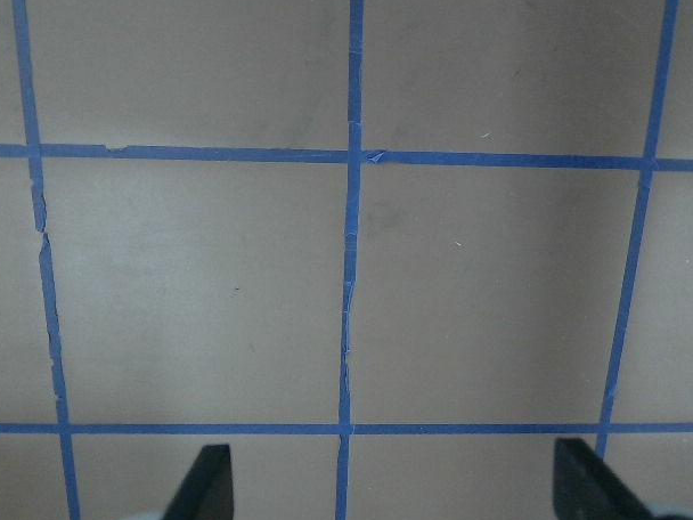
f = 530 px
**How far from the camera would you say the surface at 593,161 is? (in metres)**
Roughly 0.418 metres from the viewpoint.

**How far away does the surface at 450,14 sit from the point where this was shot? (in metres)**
0.388 metres from the camera.

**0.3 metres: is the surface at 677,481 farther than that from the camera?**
Yes.

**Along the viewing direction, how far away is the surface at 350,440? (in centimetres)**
The camera is 47.0 centimetres from the surface at 350,440.

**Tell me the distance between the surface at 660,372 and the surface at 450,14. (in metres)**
The distance is about 0.354 metres.

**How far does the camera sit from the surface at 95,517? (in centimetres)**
Around 47.7 centimetres.

